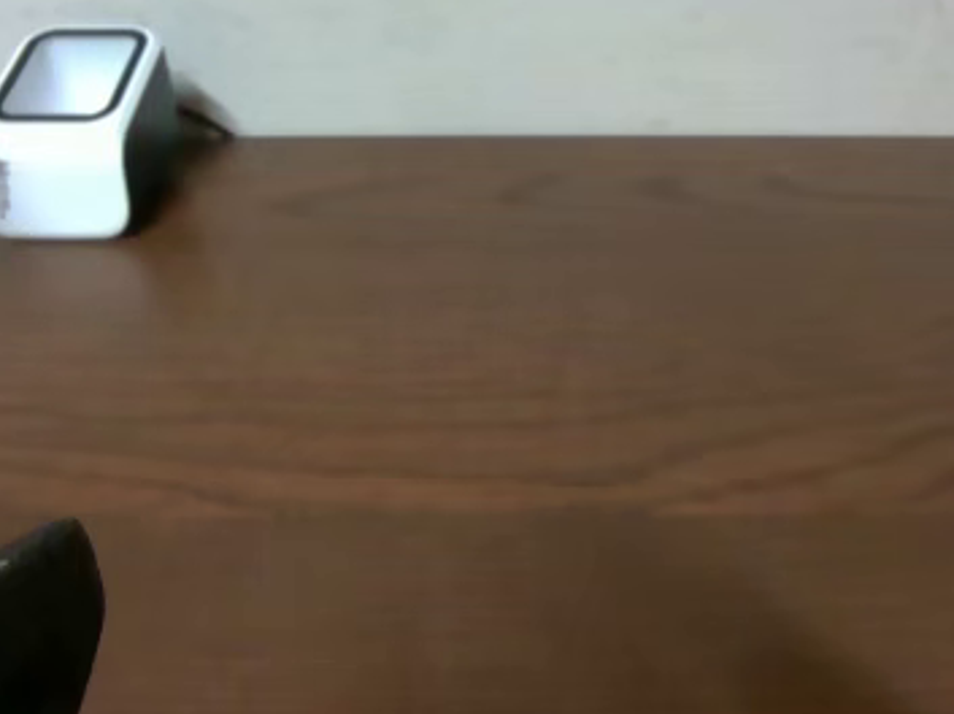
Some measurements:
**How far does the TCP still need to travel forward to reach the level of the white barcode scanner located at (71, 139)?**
14.7in forward.

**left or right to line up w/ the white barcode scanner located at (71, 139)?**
Confirmed: left.

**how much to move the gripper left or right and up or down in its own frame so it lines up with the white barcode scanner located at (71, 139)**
Go 9.5in left and 2.3in down.

